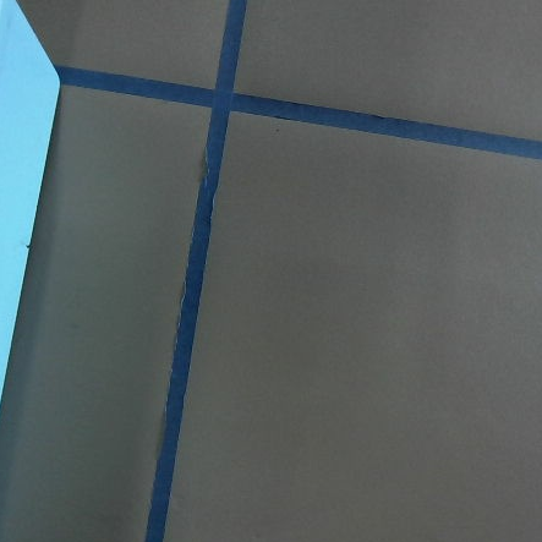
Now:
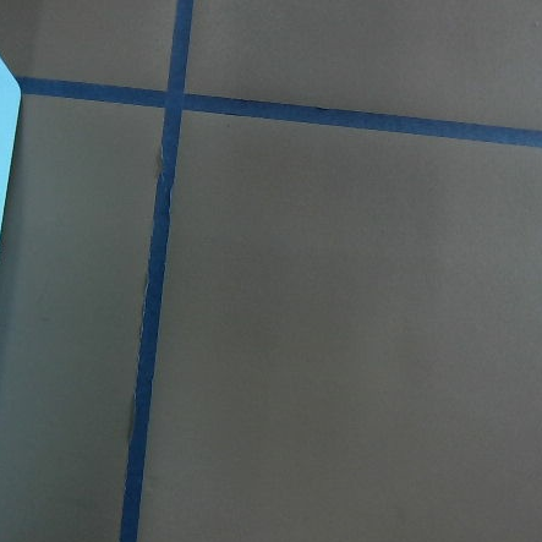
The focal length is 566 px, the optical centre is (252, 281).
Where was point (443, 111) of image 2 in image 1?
[507, 127]
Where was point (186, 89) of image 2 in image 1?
[235, 89]
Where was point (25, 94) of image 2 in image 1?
[64, 85]
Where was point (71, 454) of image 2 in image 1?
[96, 467]
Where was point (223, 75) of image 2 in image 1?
[275, 75]
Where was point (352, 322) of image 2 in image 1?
[397, 345]
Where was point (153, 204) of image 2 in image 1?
[194, 210]
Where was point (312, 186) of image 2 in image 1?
[363, 199]
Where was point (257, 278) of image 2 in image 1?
[299, 294]
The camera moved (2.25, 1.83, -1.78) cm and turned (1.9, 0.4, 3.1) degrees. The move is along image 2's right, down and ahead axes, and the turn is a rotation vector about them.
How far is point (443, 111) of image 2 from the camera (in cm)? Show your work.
In image 1: (507, 127)
Lens distortion: small
Without the rotation = (507, 127) rotated by (-1.9, -0.4, -3.1) degrees = (492, 134)
Parallax in x = 492 - 443 = 49 px
Pixels from centre = 492 - 252 = 240 px
Depth = (focal length * move right - pixels from centre * move ahead) / parallax = (566 * 2.25 - 240 * (-1.78)) / 49 = (1273.5 - (-427.2)) / 49 = 1700.7 / 49 = 34.7 cm
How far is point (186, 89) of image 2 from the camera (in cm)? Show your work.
In image 1: (235, 89)
Lens distortion: small
Without the rotation = (235, 89) rotated by (-1.9, -0.4, -3.1) degrees = (221, 111)
Parallax in x = 221 - 186 = 35 px
Pixels from centre = 221 - 252 = -31 px
Depth = (focal length * move right - pixels from centre * move ahead) / parallax = (566 * 2.25 - (-31) * (-1.78)) / 35 = (1273.5 - 55.18) / 35 = 1218.32 / 35 = 34.8 cm
